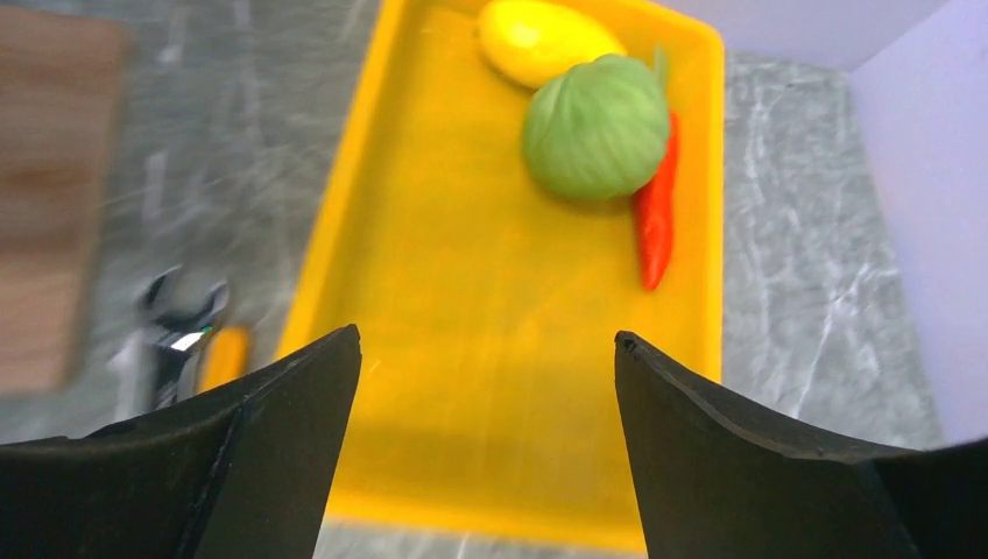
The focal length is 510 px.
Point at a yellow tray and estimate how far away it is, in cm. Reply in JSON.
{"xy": [478, 274], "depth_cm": 34.1}
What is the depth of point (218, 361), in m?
0.273
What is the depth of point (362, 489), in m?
0.270
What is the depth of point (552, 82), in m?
0.323
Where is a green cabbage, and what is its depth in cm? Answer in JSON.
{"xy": [594, 134], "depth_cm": 30.4}
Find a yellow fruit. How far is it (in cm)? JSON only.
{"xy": [540, 37], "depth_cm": 35.7}
